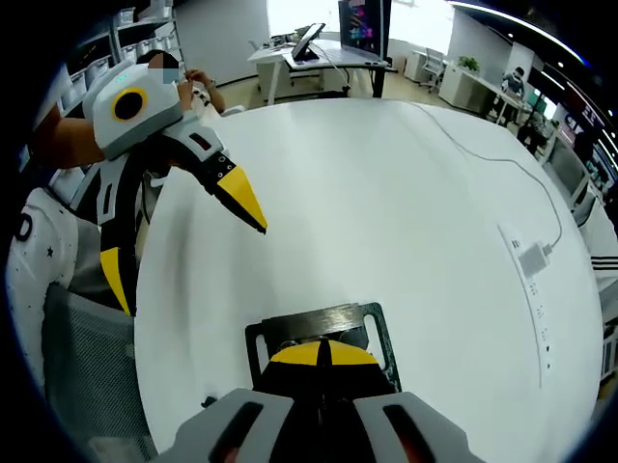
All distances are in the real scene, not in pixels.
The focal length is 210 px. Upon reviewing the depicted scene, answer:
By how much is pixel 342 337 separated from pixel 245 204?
0.377ft

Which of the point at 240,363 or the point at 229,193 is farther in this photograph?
the point at 240,363

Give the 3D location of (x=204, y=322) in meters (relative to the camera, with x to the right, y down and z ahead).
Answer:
(-0.124, 0.085, 0.187)

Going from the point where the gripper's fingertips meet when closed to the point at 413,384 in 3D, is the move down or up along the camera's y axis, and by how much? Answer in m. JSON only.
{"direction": "down", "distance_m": 0.078}

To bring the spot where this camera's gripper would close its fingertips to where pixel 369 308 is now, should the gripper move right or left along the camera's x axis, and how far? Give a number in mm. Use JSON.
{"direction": "right", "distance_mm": 46}

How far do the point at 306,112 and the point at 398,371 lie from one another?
49.8 centimetres

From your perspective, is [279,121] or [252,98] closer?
[279,121]

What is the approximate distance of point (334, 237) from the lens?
23.5 cm

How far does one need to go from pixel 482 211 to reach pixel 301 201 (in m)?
0.292

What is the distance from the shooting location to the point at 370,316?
0.188 meters

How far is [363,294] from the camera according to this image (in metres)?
0.202

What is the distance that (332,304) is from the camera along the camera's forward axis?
7.81 inches

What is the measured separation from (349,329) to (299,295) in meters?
0.075

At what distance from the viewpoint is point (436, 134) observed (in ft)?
1.187

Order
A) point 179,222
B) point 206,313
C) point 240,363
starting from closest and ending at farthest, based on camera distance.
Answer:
point 240,363 < point 206,313 < point 179,222

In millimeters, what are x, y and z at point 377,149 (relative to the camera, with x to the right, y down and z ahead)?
(104, -167, 320)

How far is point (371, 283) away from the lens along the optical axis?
208 mm

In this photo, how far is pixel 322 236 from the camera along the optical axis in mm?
236

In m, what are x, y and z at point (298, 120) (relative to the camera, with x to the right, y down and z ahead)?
(-0.040, -0.265, 0.378)

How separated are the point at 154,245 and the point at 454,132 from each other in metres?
0.676

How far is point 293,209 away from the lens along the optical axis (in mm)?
256

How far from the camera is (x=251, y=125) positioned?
377mm

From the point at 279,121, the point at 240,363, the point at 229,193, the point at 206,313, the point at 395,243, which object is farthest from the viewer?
the point at 279,121

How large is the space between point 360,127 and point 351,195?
0.196 metres

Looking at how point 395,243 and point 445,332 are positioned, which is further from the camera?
point 395,243

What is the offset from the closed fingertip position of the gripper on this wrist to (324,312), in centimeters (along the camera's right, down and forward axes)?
(0.2, -0.9, 2.8)

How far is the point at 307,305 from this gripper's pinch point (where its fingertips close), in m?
0.074
